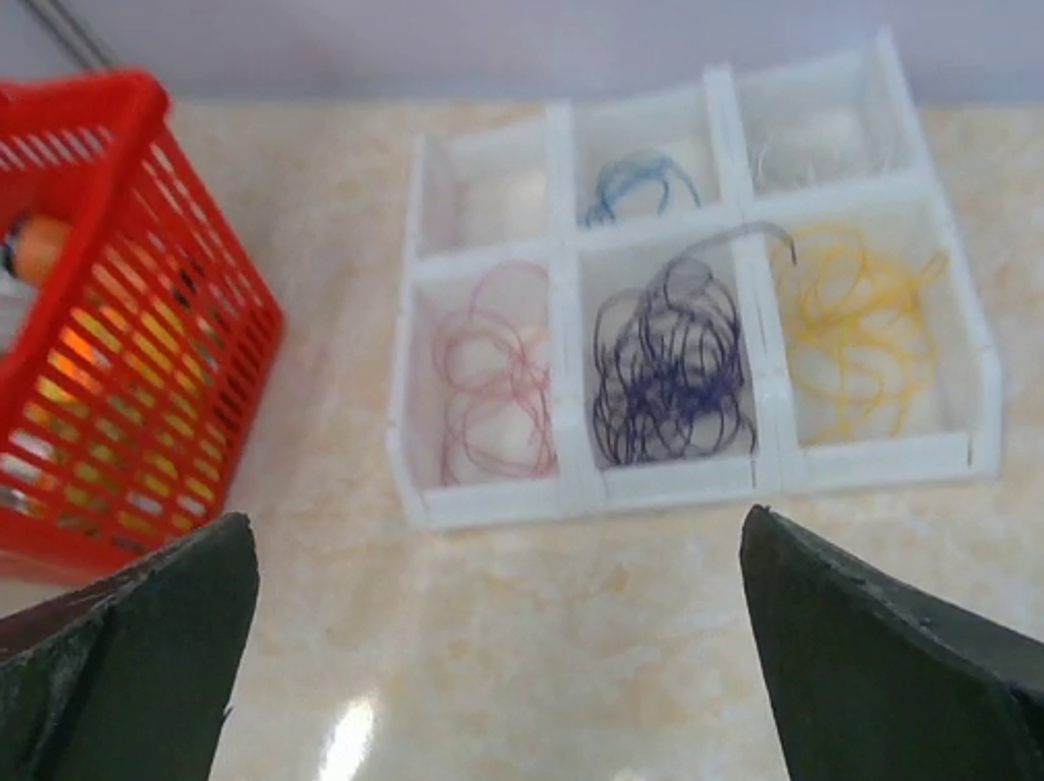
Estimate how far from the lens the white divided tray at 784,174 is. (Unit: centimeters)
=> Estimated at 62.4 centimeters.
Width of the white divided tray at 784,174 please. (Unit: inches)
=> It measures about 14.1 inches.
